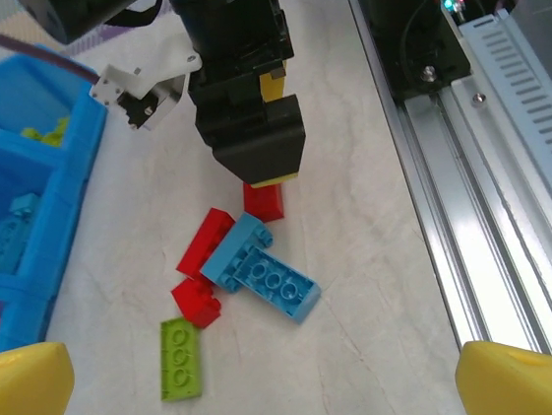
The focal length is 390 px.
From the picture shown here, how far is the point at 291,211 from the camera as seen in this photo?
351 millimetres

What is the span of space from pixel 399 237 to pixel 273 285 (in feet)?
0.349

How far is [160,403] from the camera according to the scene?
11.92 inches

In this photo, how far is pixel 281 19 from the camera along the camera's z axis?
0.265 meters

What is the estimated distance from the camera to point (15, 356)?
7.8 centimetres

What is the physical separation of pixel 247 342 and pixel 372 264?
11.6cm

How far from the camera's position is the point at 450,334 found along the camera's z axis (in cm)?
25.9

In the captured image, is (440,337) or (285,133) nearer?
(285,133)

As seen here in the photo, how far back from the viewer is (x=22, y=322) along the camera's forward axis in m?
0.339

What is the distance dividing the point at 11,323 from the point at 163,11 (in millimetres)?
526

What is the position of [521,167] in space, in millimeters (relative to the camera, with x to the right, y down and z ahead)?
(187, -31, 300)

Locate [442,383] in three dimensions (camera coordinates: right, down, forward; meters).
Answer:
(0.106, 0.113, 0.246)

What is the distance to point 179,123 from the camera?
0.472 metres

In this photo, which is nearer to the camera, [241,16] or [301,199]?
[241,16]

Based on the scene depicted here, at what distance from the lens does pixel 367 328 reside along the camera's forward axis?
0.279 m

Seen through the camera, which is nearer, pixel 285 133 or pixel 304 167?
pixel 285 133

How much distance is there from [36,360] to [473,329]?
25.9 centimetres

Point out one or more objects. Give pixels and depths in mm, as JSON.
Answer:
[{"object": "metal rail", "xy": [504, 177], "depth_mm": 301}, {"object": "bin", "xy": [80, 186], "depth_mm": 445}]
